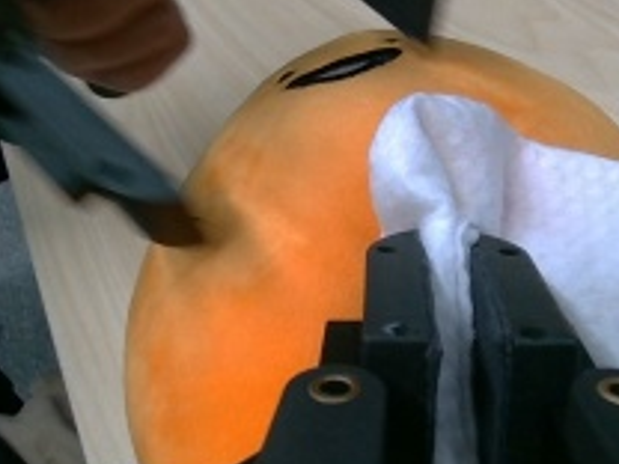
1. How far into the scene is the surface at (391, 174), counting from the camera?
4.0 inches
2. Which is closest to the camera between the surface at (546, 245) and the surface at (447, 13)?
the surface at (546, 245)
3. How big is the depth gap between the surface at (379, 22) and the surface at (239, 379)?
8.9 inches
